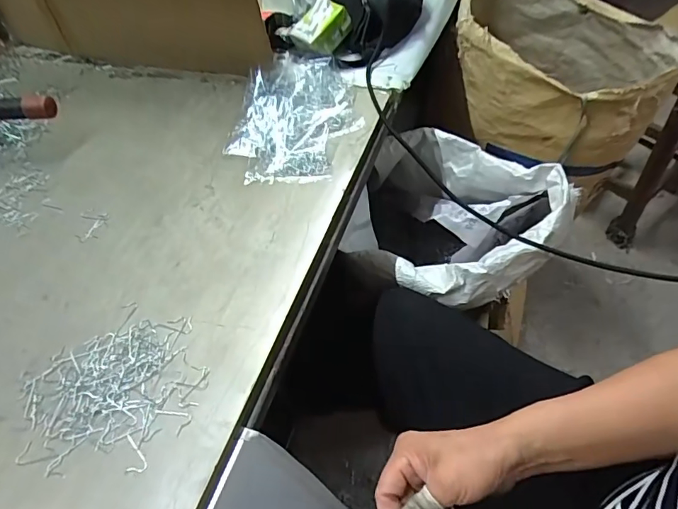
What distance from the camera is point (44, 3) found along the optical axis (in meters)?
0.70

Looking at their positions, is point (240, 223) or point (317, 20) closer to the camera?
point (240, 223)

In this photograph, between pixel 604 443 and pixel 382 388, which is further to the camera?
pixel 382 388

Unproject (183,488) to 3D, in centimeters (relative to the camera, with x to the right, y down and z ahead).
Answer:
(-10.9, 16.4, 32.9)

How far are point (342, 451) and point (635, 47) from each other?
98.0 cm

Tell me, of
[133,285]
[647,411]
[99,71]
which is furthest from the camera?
[99,71]

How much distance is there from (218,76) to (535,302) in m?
0.97

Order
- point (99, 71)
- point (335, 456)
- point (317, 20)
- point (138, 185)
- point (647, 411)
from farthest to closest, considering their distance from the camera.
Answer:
point (335, 456) → point (99, 71) → point (317, 20) → point (138, 185) → point (647, 411)

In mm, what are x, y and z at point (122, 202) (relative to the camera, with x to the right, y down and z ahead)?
(-244, -59, 528)

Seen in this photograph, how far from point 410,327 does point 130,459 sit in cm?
33.1

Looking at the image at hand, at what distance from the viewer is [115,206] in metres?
0.52

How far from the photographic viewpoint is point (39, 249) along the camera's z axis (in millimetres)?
493

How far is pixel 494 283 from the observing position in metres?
0.57

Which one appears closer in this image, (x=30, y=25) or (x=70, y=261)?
(x=70, y=261)

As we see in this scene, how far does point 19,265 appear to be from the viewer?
48.1 cm

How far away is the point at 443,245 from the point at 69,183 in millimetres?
564

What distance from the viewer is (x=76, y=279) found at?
464 mm

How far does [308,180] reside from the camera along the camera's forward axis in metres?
0.52

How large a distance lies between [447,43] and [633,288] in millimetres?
867

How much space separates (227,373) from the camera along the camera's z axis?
382mm

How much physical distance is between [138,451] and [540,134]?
2.527 feet

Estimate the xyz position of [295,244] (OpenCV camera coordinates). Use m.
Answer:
(-0.044, -0.010, 0.468)

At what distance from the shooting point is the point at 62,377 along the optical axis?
393mm
